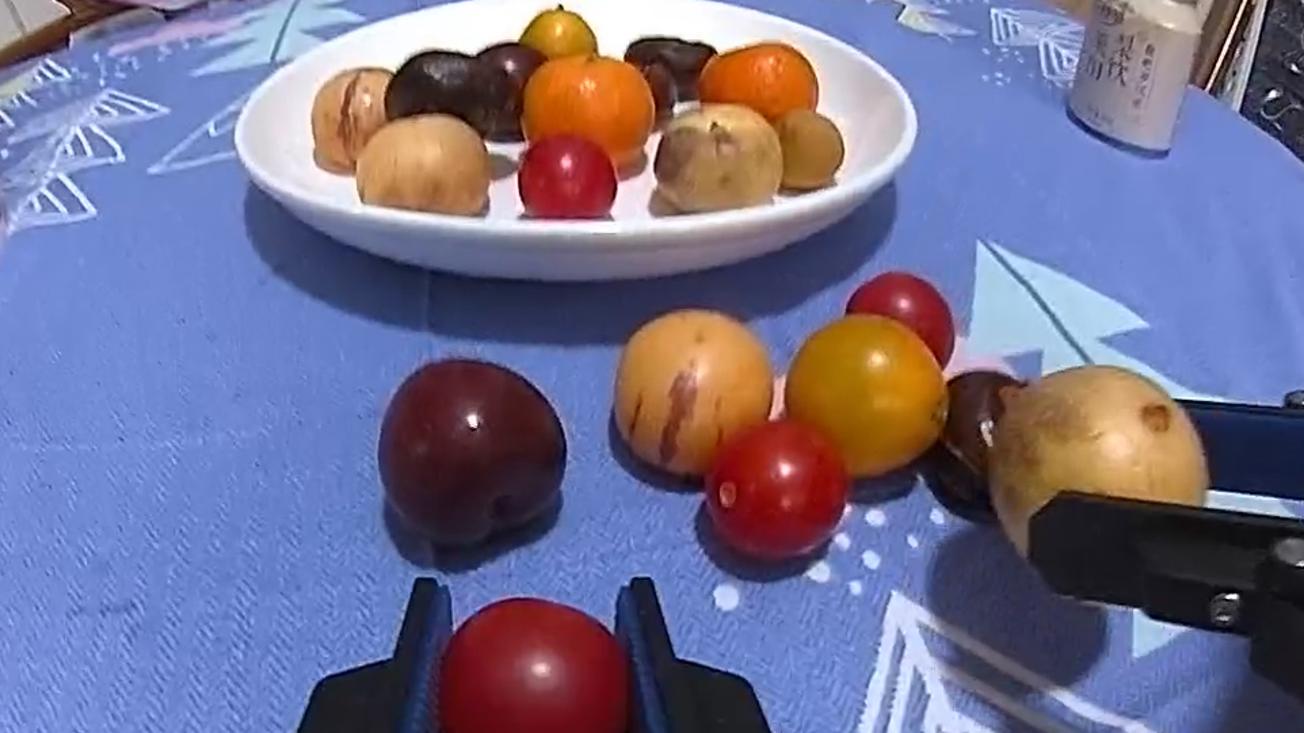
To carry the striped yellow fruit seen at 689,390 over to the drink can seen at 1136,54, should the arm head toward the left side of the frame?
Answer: no
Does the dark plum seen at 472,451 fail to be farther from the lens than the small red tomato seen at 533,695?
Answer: no
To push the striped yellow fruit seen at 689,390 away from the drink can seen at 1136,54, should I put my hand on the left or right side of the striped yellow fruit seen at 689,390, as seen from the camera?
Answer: right
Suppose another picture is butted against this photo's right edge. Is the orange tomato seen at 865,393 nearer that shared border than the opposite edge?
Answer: yes
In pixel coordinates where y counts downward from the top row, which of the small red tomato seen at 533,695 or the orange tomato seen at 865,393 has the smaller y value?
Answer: the orange tomato
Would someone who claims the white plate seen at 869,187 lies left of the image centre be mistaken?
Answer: yes
